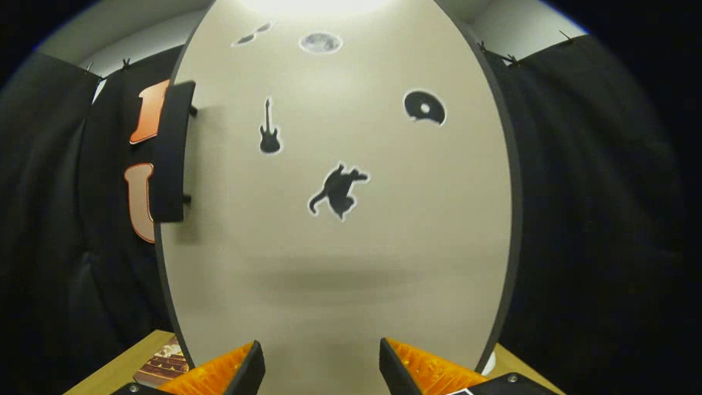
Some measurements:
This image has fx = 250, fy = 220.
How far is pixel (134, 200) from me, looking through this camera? From where the picture was taken, pixel (134, 200) is about 668 millimeters away.
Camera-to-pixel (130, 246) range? In camera coordinates, pixel (130, 246) has a depth of 673 millimeters.
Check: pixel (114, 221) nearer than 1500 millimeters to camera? Yes.
